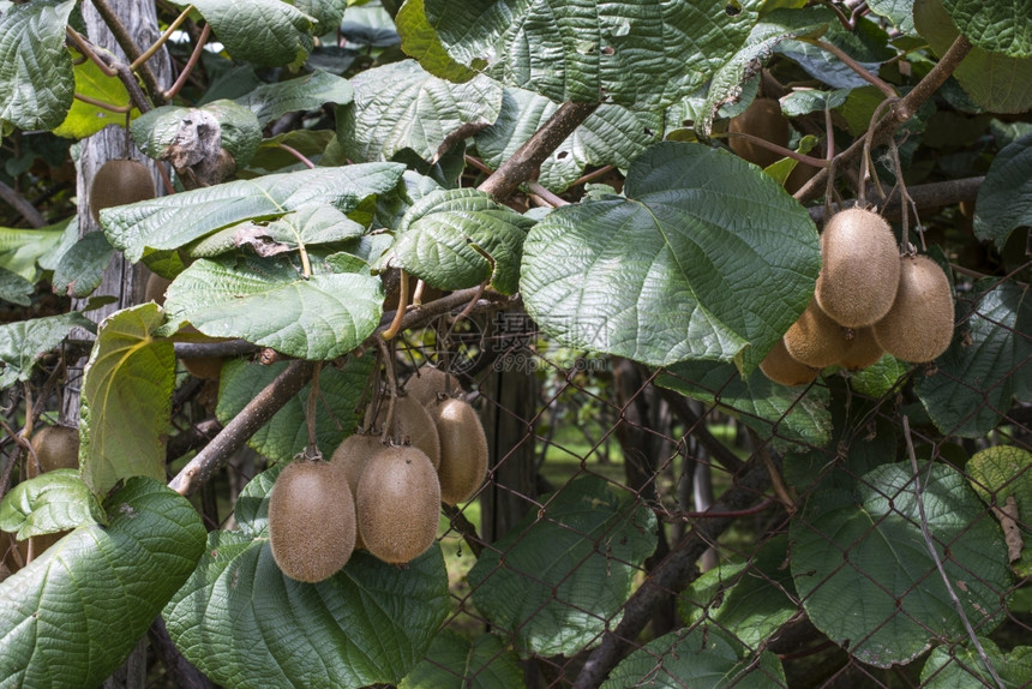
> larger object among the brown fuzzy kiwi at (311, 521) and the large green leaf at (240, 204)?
large green leaf
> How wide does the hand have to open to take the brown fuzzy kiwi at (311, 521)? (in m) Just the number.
0.043
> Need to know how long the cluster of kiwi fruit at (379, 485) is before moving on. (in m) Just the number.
0.127
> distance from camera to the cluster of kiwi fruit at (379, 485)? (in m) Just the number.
0.697
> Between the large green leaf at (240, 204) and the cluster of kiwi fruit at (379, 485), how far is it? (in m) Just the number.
0.173
